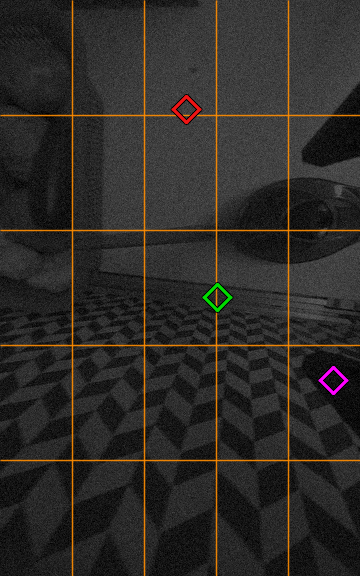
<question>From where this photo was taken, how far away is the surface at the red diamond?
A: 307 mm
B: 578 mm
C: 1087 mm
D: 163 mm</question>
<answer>A: 307 mm</answer>
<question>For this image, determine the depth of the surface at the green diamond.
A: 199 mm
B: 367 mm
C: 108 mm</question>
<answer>B: 367 mm</answer>
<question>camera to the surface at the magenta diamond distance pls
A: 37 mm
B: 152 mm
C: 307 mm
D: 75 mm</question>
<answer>D: 75 mm</answer>
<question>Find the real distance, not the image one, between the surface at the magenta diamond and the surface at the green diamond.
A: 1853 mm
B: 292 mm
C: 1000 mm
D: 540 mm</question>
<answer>B: 292 mm</answer>
